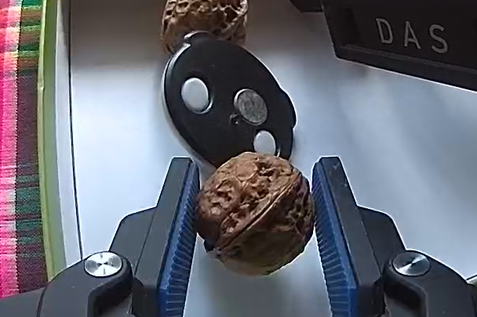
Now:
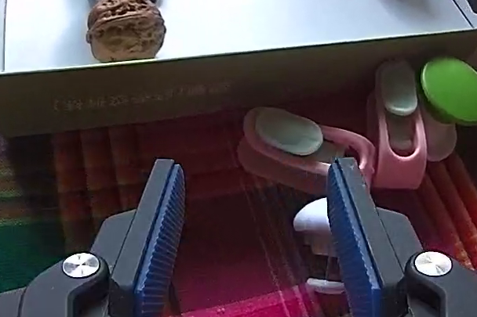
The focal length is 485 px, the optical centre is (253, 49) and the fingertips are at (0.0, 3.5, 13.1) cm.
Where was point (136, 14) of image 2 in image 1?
[277, 194]
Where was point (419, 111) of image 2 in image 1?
out of view
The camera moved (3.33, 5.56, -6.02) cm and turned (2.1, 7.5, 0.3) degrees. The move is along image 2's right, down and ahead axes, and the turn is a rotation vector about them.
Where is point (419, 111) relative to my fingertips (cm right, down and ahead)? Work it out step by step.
In image 1: out of view, so can't triangulate
Depth by eye ≈ 17.2 cm
Right of the camera ≈ 6.2 cm
Down from the camera ≈ 2.3 cm
From the fingertips = (right, down, depth) - fingertips = (6.2, 2.3, 17.2) - (0.0, 3.5, 13.1) = (6.2, -1.2, 4.1) cm
Between the fingers? no
